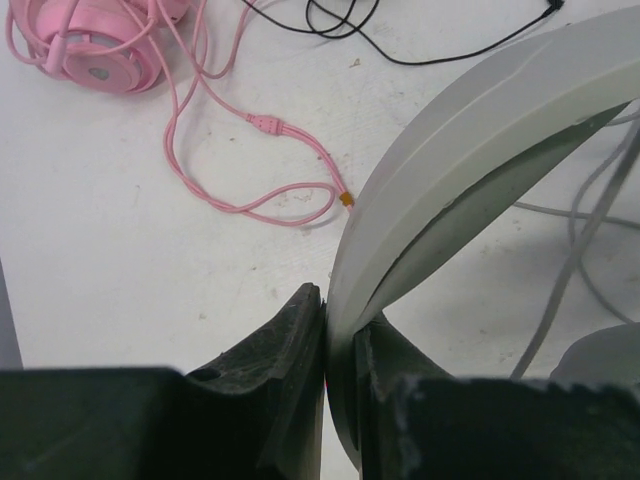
In this picture, how far from the camera is the spot at pixel (339, 100)? Tell me briefly.
=> Around 40.6 centimetres.
At what distance from the camera does the headband at (492, 131) appear? Tell me briefly.
=> About 8.1 centimetres from the camera.
distance camera the spot at pixel (326, 42)
Tell me briefly.
=> Around 41.4 centimetres.
Which object, the spot at pixel (56, 259) or the spot at pixel (270, 129), has more distance to the camera? Answer in a sentence.
=> I'd go with the spot at pixel (56, 259).
how far the spot at pixel (270, 129) from the headband at (492, 131)
Tell me briefly.
=> Approximately 35.1 centimetres.
how far behind the spot at pixel (373, 374), depth-wise, is the spot at pixel (311, 387)? Tell me briefly.
=> 2.8 centimetres.
How far does the camera sit from the spot at pixel (261, 73)? Tell me briefly.
=> About 43.3 centimetres from the camera.
Please give distance of the spot at pixel (261, 73) from the spot at pixel (326, 42). Tell me briefly.
=> 7.1 centimetres
